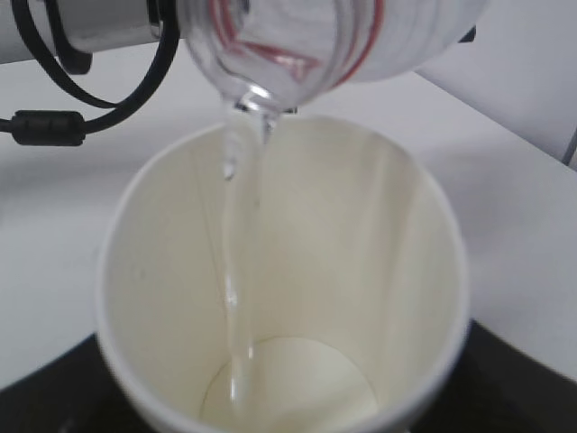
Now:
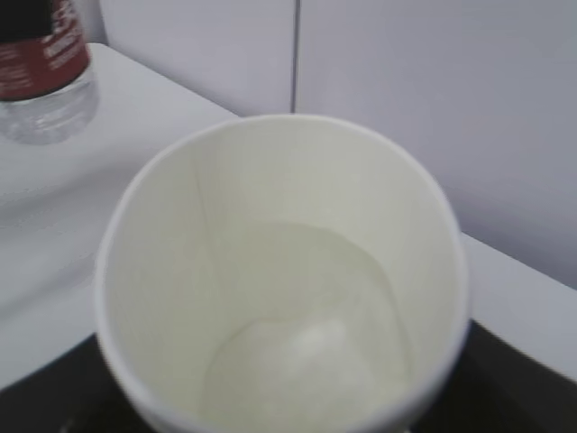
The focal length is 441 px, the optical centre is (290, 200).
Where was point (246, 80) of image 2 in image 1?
[525, 88]
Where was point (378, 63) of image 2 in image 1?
out of view
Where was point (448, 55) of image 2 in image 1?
out of view
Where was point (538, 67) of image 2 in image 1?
out of view
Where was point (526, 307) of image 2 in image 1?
out of view
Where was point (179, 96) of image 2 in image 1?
[427, 93]
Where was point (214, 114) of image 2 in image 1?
[469, 118]
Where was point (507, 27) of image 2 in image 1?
out of view
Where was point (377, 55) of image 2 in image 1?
out of view
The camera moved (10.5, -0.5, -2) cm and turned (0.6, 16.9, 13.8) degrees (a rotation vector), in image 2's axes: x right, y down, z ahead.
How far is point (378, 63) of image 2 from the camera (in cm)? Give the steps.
Same point in image 1: out of view, so can't triangulate
Estimated depth ≈ 34.8 cm
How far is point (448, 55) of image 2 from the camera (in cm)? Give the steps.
Same point in image 1: out of view, so can't triangulate
Estimated depth ≈ 30.7 cm
